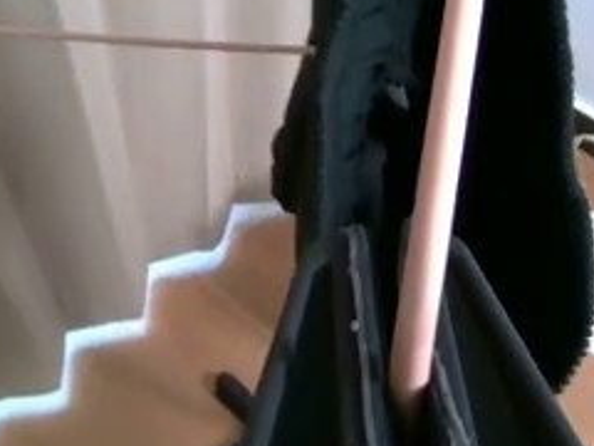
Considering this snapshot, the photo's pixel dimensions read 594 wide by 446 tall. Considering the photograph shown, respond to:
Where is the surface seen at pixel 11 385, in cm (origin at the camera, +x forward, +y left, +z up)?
(134.5, 47.7, -27.2)

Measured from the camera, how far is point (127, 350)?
147.4 cm

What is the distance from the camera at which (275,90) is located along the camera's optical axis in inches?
56.93

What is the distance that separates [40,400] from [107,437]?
14.4 centimetres

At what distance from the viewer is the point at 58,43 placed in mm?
1028

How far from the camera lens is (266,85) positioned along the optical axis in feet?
4.702

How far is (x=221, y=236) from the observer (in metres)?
1.595

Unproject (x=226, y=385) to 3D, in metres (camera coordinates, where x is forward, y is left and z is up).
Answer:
(1.393, 0.122, -0.283)

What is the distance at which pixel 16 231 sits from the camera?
47.73 inches

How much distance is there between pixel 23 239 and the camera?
124.3 cm

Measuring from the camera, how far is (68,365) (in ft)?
4.765

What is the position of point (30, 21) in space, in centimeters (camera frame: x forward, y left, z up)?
(99.3, 31.6, 23.9)

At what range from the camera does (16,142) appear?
1118 millimetres
